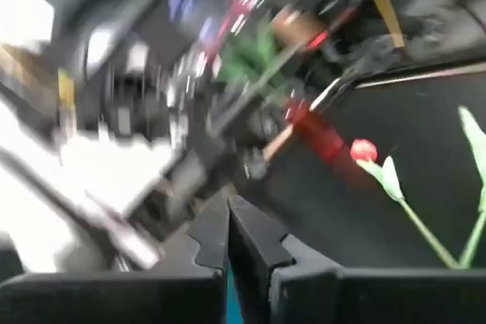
Prompt: Alignment check: must the thin stem at pixel (436,245) move left or right in the picture to be in line with the fixed gripper?
Response: left

Prompt: Looking at this photo, which direction (right or left) should the gripper shift to line up with the leaf at pixel (390,184)?
Response: right

Prompt: Where is the leaf at pixel (390,184) vertically in the frame compared to the thin stem at pixel (436,245), up or down?
Response: up

